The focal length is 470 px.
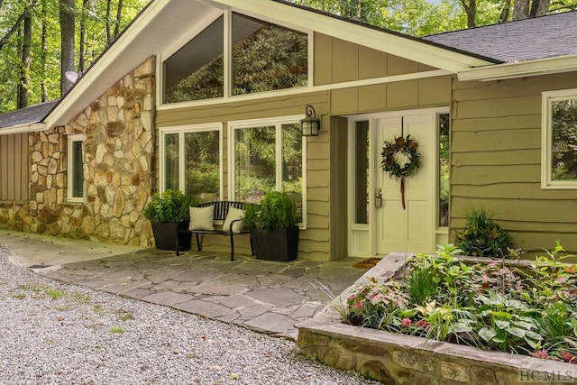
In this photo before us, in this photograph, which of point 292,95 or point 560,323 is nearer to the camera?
point 560,323

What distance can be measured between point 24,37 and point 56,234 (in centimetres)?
965

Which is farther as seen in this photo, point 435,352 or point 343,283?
point 343,283

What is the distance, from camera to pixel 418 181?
229 inches

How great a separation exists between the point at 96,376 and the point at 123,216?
561 centimetres

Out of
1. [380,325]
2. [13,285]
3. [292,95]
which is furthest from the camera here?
[292,95]

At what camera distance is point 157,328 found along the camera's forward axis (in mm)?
3582

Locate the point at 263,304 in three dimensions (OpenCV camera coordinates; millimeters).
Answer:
(-220, 990, 4145)

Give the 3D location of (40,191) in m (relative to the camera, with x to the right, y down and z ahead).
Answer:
(-4.98, -0.02, 9.38)

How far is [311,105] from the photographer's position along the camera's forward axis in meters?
6.06

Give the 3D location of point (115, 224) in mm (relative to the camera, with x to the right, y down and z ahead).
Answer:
(-2983, 561, 8086)

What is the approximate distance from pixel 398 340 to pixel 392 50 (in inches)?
139

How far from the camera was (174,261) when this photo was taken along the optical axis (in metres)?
6.38

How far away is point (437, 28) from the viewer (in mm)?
16234

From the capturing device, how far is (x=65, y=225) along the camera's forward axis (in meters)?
8.90

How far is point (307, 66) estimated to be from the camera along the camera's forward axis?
6133 millimetres

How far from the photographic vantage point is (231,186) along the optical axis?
6875mm

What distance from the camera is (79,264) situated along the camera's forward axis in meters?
6.23

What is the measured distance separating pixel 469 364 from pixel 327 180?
388cm

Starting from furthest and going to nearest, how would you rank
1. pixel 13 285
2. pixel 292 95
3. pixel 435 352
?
pixel 292 95 → pixel 13 285 → pixel 435 352

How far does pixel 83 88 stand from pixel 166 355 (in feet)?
20.1

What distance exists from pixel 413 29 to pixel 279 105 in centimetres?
1205

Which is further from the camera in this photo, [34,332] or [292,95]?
[292,95]
